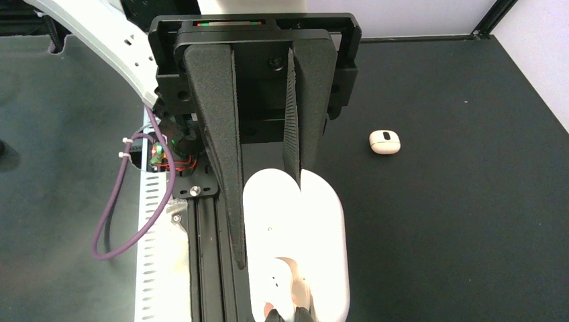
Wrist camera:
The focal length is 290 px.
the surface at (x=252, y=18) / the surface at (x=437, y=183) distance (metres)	0.484
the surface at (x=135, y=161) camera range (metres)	0.470
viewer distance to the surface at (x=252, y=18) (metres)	0.135
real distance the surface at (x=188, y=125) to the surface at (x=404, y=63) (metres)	0.518
